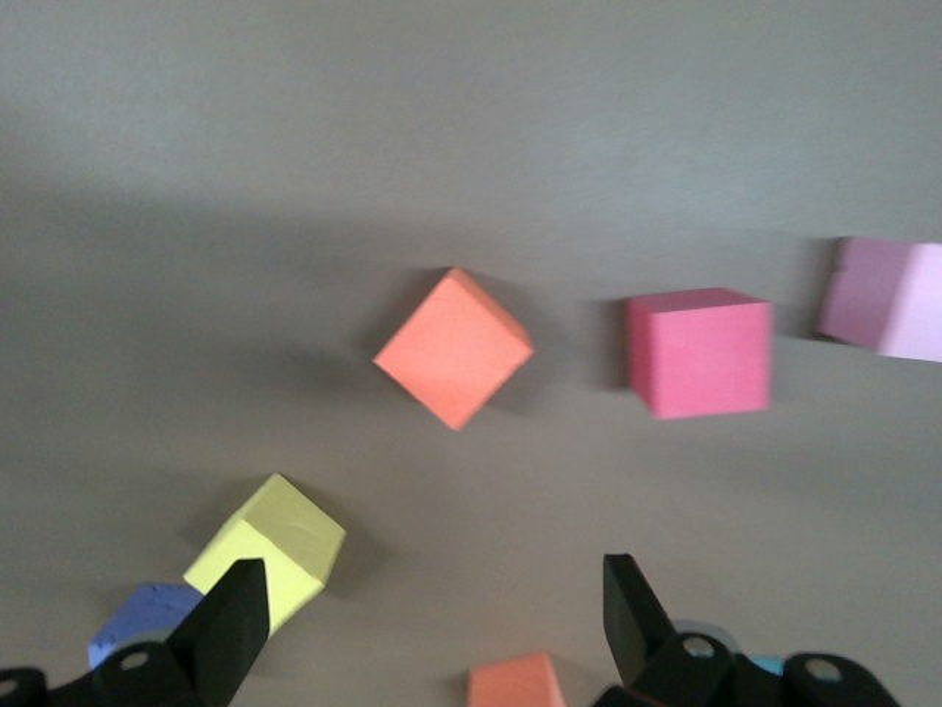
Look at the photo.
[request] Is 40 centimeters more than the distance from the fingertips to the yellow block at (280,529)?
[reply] yes
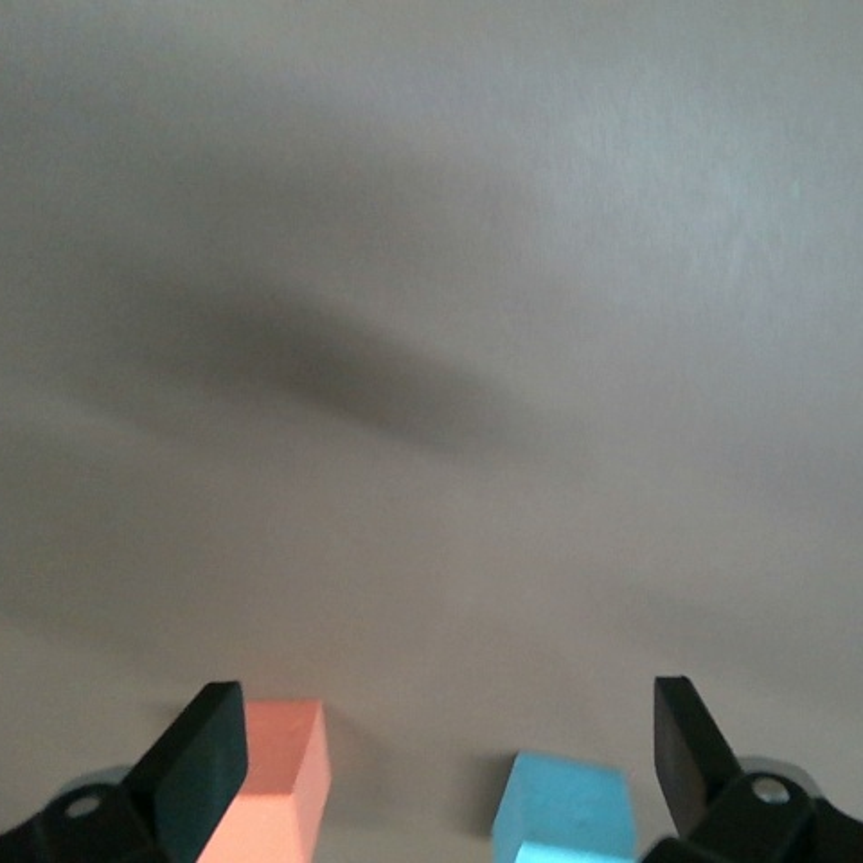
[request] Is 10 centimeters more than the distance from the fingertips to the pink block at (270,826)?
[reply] no
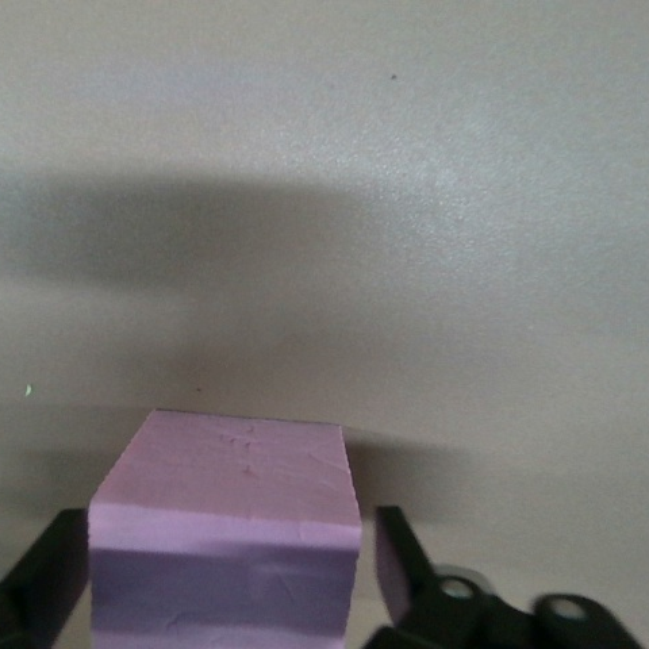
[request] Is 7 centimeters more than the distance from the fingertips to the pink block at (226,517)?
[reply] yes
